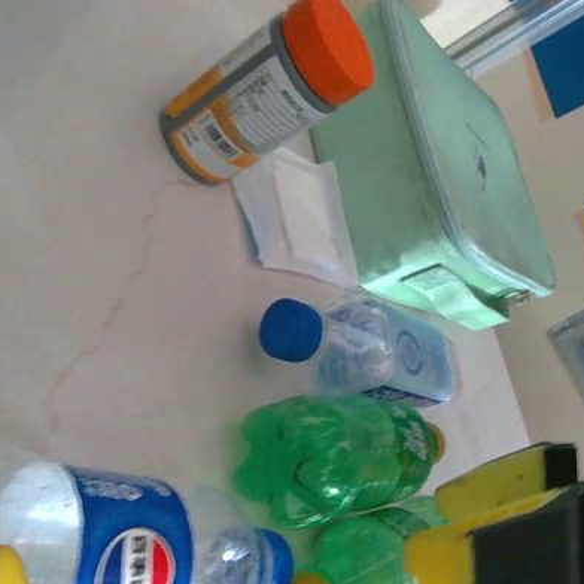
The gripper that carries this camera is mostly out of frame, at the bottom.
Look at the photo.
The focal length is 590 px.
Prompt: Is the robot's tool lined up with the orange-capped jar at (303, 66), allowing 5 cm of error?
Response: no

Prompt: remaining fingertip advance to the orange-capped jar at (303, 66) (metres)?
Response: 0.233 m

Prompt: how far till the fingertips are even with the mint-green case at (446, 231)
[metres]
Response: 0.325 m

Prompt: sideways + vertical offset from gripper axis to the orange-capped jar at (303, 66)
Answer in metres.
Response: left by 0.006 m; up by 0.076 m

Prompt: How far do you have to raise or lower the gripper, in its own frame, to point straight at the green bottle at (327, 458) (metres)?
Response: down by 0.082 m

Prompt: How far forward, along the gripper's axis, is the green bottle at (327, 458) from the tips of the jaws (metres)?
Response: 0.148 m

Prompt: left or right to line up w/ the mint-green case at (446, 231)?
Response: right

